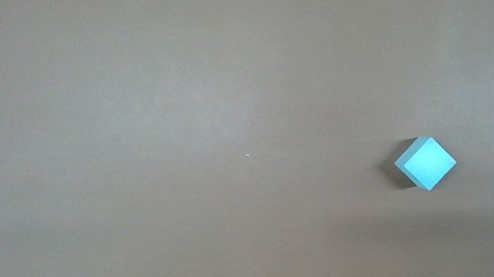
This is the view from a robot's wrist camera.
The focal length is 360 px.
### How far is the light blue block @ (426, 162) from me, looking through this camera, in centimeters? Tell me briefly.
The z-distance from the camera to the light blue block @ (426, 162) is 55.1 centimeters.

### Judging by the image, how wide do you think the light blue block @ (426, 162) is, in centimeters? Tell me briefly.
Edge to edge, the light blue block @ (426, 162) spans 7.2 centimeters.

